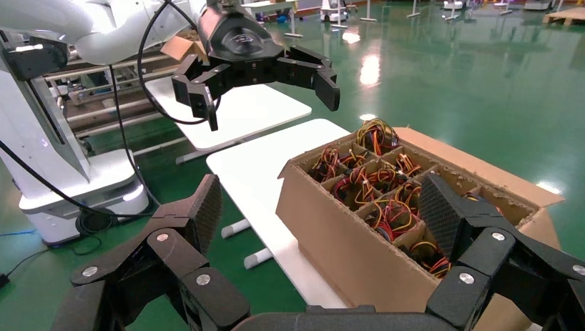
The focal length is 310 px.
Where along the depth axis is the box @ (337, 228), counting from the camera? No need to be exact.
The camera is separated from the box @ (337, 228) by 54 centimetres.
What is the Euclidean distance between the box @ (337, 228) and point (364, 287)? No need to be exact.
The 3D distance between the box @ (337, 228) and point (364, 287) comes to 10 centimetres.
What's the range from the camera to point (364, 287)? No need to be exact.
By my estimate, point (364, 287) is 49 centimetres from the camera.
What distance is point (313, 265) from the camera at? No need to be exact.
The range from the camera to point (313, 265) is 75 centimetres.
